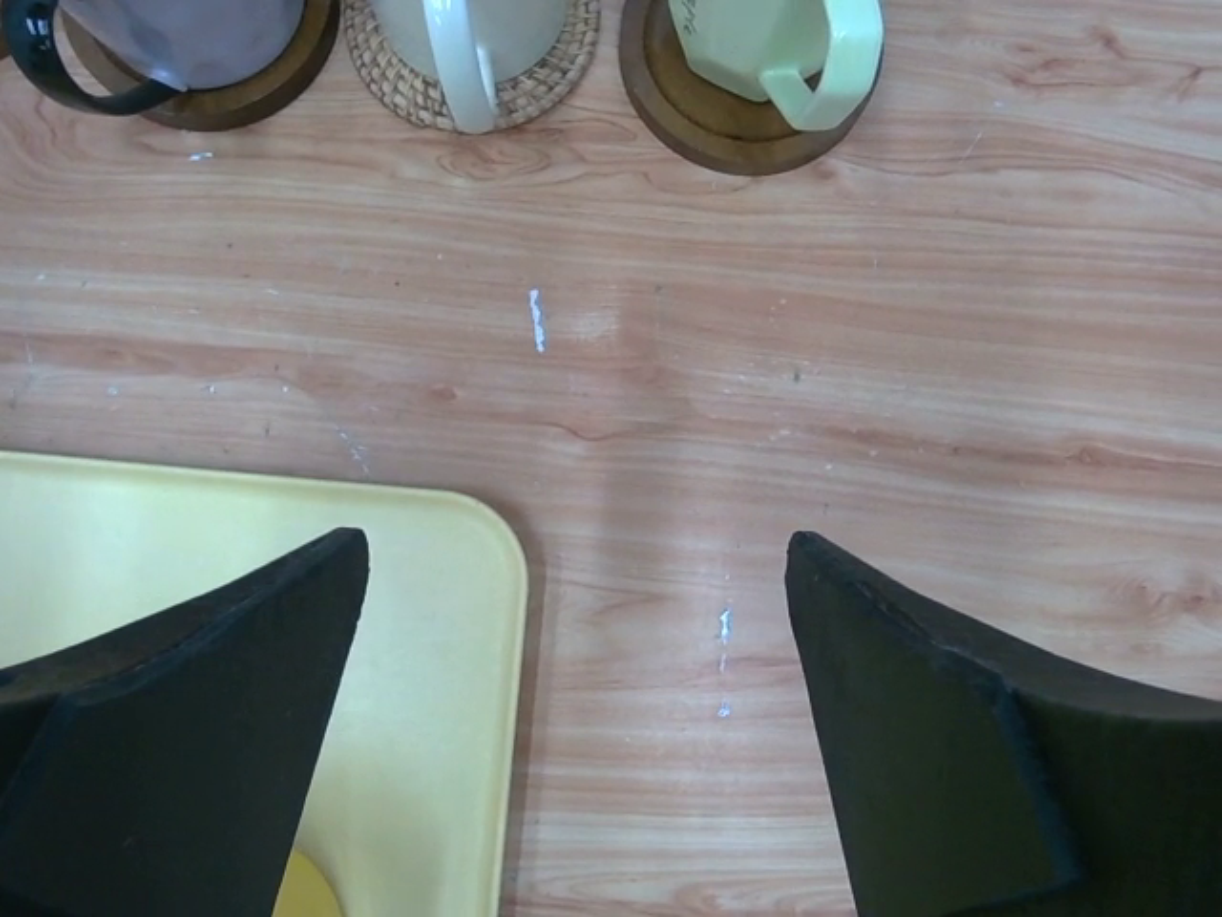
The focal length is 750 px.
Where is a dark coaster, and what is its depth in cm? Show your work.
Pixel: (711, 125)
Edges: (619, 53), (828, 151)
Size in pixels = √((828 − 619)² + (151 − 53)²) = 231 px
Actual size ≈ 9.6 cm
Depth = focal length × actual size ÷ size in pixels = 750 × 9.6 ÷ 231 = 31.2 cm
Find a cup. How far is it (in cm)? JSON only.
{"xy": [757, 48], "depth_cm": 25.6}
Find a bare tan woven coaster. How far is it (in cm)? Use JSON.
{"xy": [401, 86], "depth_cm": 30.4}
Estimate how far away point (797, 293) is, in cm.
30.5
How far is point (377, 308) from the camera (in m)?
0.300
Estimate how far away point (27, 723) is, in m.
0.063
